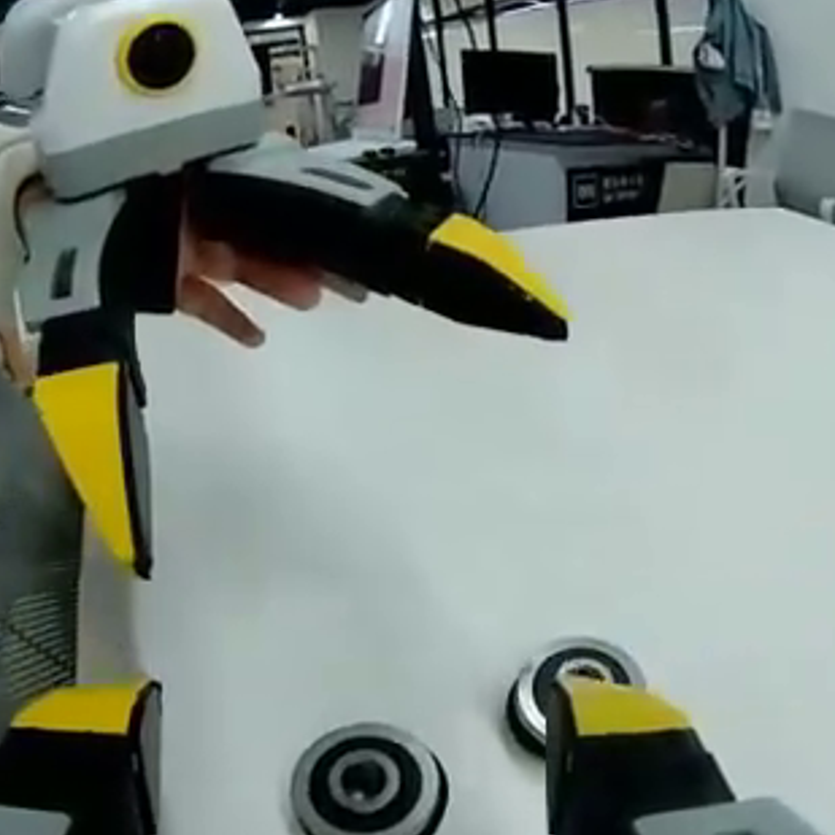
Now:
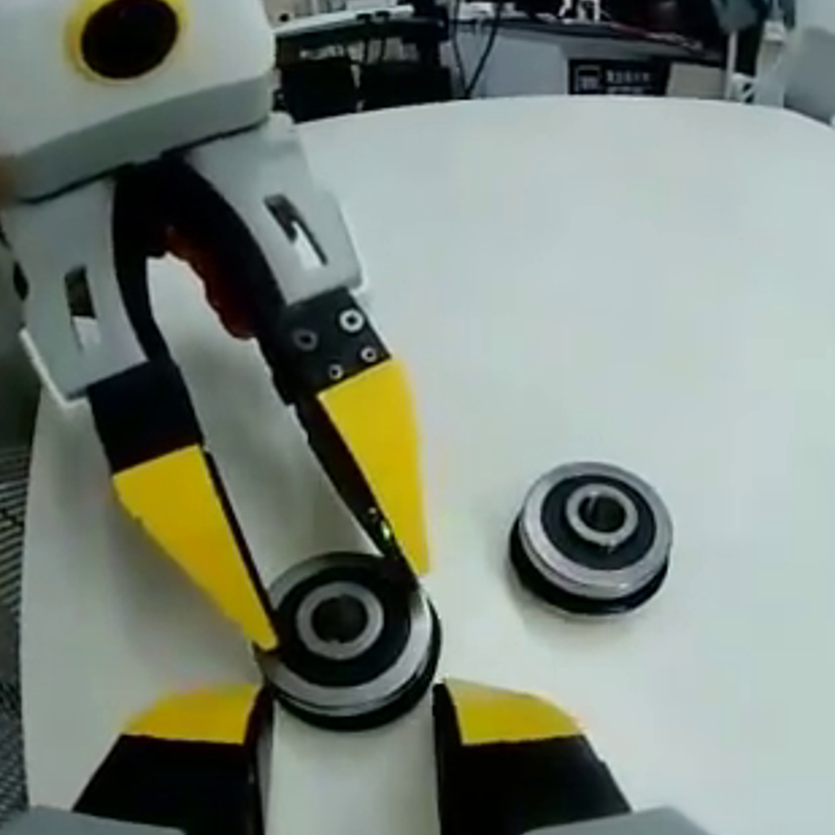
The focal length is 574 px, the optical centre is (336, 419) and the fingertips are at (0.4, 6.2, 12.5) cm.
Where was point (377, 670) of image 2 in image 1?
[394, 819]
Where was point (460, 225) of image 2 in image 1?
[462, 389]
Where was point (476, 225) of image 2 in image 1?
[478, 388]
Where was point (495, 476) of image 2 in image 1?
[496, 652]
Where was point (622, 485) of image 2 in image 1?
[605, 656]
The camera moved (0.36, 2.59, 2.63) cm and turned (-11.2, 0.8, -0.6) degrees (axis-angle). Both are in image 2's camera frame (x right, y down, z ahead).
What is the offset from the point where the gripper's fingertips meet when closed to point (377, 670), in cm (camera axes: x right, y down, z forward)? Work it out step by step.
Same point in image 1: (394, 819)
Lens distortion: too large to triangulate
Depth by eye: about 11.6 cm
Right of the camera: about 0.9 cm
Down from the camera: about 5.5 cm
From the fingertips = (right, down, depth) - fingertips = (0.9, 5.5, 11.6) - (0.4, 6.2, 12.5) = (0.5, -0.7, -0.9) cm
Would closing now pinch that exact spot? yes
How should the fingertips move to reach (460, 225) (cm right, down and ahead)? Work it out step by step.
Same point in image 1: (462, 389)
Lens distortion: too large to triangulate
Depth by eye: about 31.5 cm
Right of the camera: about 7.2 cm
Down from the camera: about -11.3 cm
From the fingertips = (right, down, depth) - fingertips = (7.2, -11.3, 31.5) - (0.4, 6.2, 12.5) = (6.8, -17.5, 19.0) cm
Would closing now pinch that exact spot? no
